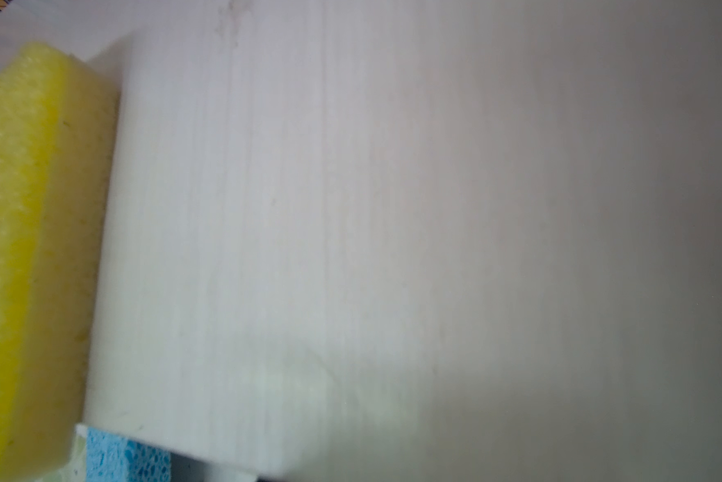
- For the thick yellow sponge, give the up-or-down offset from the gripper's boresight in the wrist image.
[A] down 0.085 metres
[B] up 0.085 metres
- B
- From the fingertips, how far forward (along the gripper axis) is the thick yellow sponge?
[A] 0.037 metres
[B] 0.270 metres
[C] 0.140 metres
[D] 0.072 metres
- A
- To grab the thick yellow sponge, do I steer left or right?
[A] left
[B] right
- A
